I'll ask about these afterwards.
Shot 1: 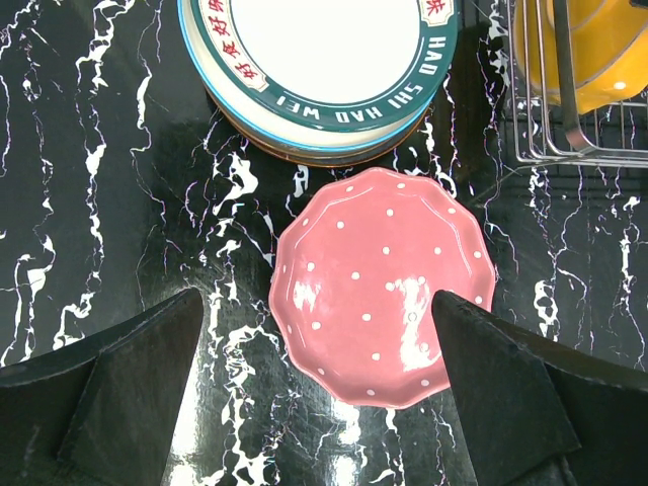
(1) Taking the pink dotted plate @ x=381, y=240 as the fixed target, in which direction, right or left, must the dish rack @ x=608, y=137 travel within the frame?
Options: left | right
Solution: left
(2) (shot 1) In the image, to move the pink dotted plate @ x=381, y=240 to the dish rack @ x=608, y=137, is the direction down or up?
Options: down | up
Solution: up
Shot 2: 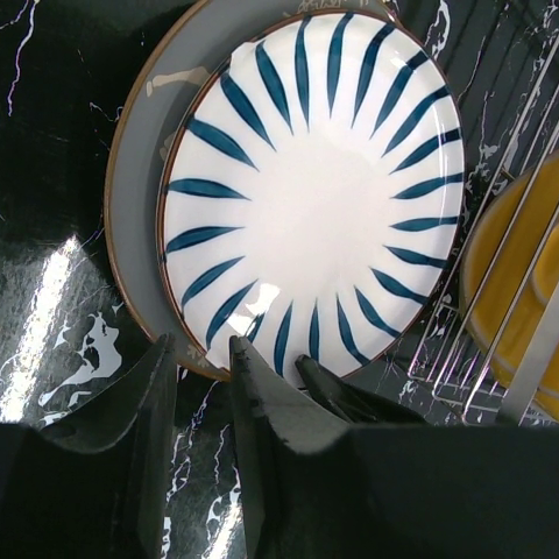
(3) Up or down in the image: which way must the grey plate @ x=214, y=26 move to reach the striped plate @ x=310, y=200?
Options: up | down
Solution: down
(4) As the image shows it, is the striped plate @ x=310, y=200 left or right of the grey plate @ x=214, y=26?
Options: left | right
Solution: right
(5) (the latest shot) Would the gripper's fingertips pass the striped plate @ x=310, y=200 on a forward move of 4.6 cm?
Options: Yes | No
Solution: No
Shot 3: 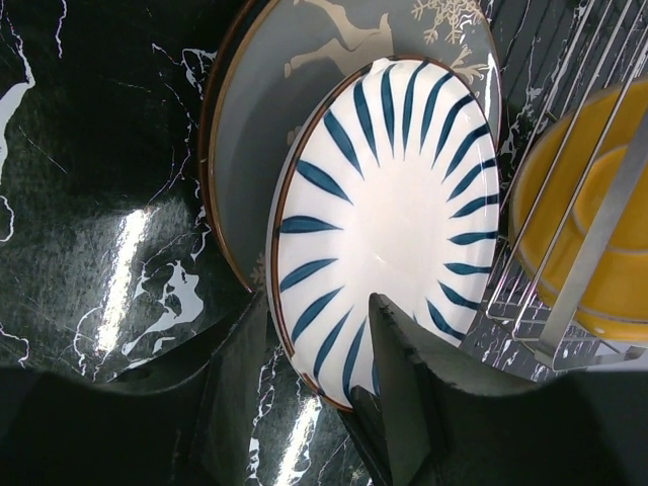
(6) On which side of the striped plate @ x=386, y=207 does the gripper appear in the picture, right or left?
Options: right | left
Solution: left
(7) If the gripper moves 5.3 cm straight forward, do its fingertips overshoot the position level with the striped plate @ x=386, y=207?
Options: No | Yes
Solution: No
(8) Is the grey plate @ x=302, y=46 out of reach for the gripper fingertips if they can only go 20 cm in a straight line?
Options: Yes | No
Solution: No
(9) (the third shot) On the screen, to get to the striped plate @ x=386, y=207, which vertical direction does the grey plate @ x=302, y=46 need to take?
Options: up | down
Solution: down
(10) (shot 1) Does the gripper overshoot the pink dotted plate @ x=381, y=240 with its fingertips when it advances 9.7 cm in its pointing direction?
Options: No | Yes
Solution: No
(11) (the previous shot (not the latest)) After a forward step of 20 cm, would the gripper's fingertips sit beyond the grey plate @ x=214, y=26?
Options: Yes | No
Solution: Yes
